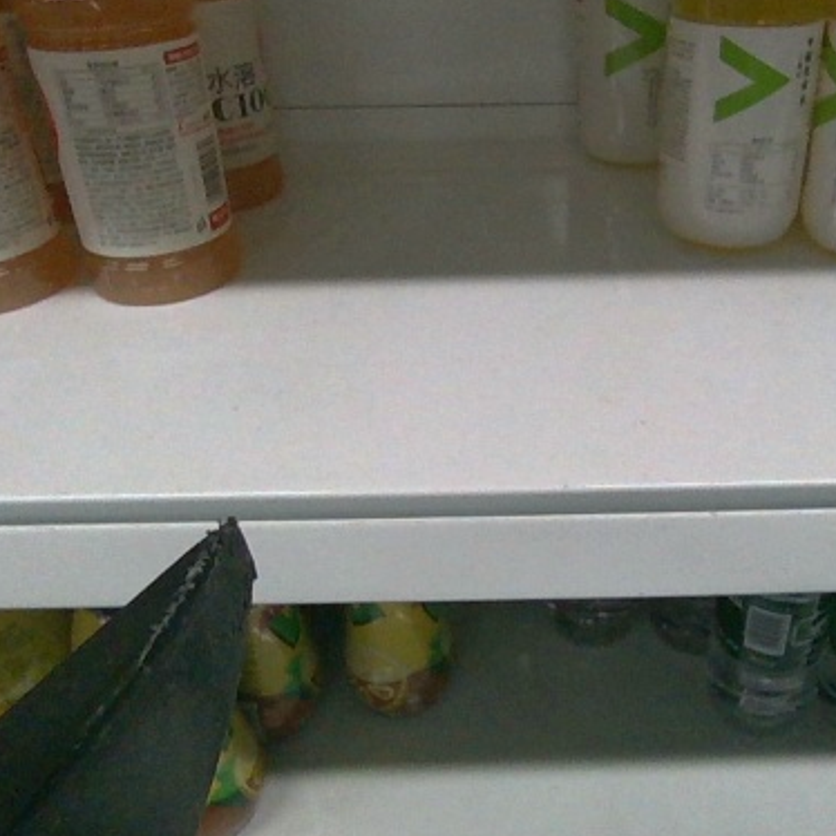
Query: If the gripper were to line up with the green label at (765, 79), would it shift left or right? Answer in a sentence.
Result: Measured against the claw, the green label at (765, 79) lies right.
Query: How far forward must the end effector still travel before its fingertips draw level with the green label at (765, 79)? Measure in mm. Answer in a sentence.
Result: To be level with the green label at (765, 79), the gripper must still advance 302 millimetres.
